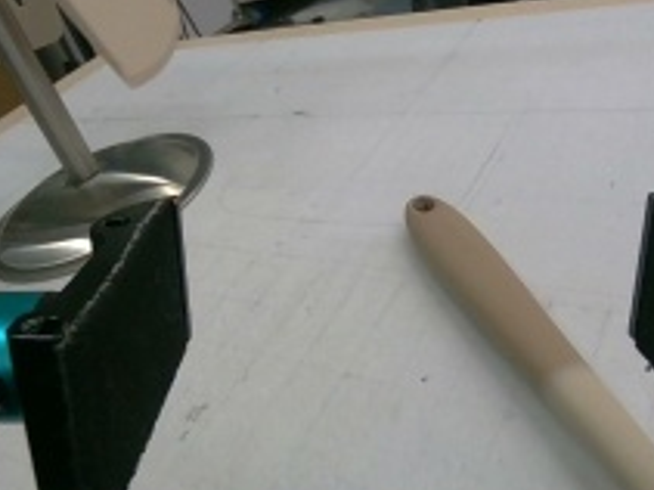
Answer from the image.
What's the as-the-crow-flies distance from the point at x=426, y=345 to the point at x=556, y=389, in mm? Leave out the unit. 58
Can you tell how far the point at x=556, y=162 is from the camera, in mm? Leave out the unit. 296
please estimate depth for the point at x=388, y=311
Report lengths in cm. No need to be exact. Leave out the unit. 25
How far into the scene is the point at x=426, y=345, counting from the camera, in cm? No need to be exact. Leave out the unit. 24
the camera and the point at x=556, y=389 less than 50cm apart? Yes.
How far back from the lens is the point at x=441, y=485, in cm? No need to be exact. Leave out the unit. 19
